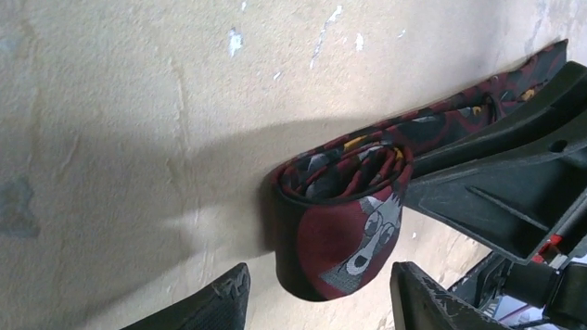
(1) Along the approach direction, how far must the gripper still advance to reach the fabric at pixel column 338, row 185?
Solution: Approx. 0.044 m.
